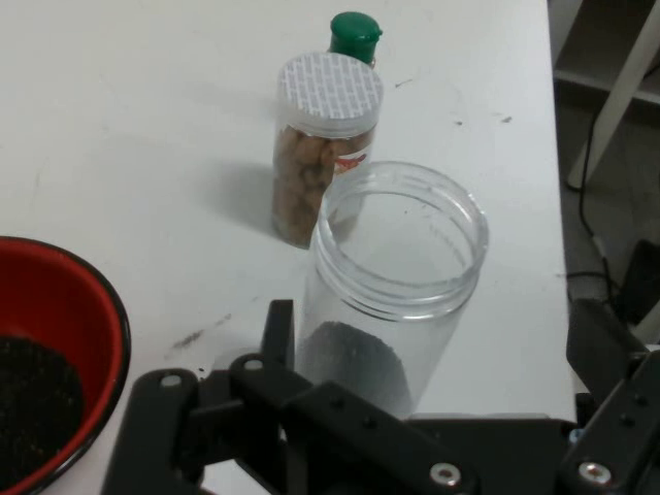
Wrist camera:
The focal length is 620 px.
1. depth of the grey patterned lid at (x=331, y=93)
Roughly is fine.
Around 0.37 meters.
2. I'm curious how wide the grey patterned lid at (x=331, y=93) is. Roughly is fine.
My estimate is 0.06 meters.
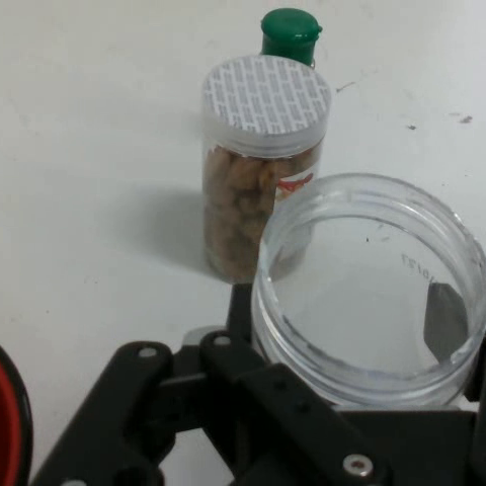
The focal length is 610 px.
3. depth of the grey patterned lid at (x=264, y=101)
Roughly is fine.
Around 0.30 meters.
